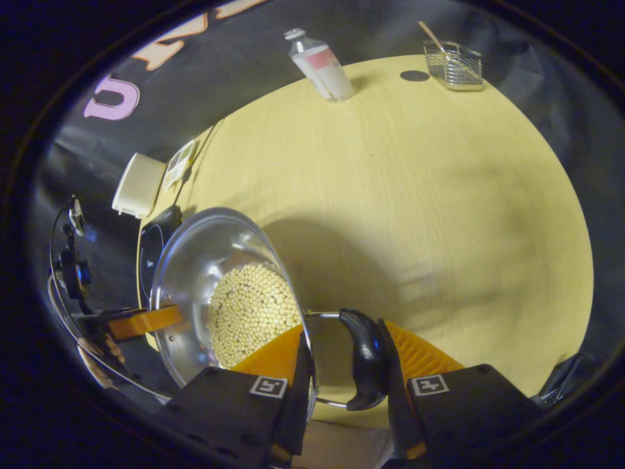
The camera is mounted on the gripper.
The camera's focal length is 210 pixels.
### Guess how far the point at (439, 257) is from the lens. Give it in centimeters.
~17.7 cm

### How far from the camera would you say the point at (422, 307) is (centimeters)?
~17.2 cm

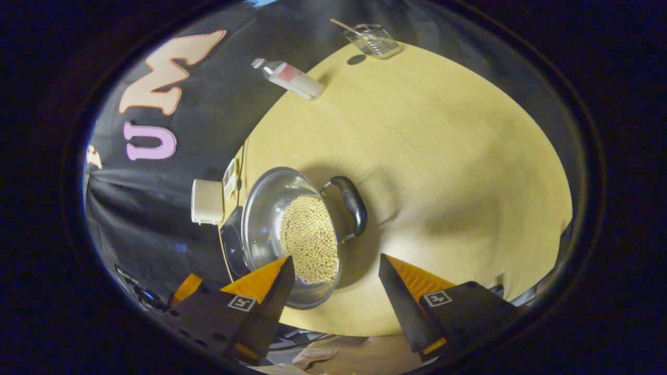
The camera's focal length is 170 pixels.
### Guess how far the point at (295, 126) is from the lens. Give it in centimeters.
~39.1 cm

### How far from the camera would you say the point at (385, 120) is (centimeters)?
~23.8 cm

